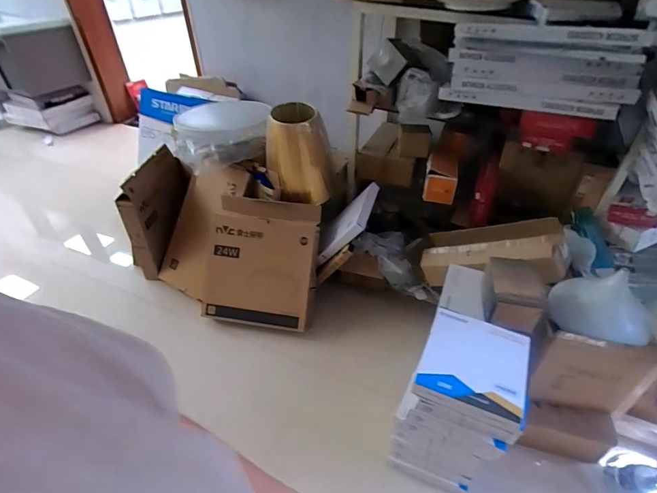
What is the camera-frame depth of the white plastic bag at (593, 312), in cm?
116.6
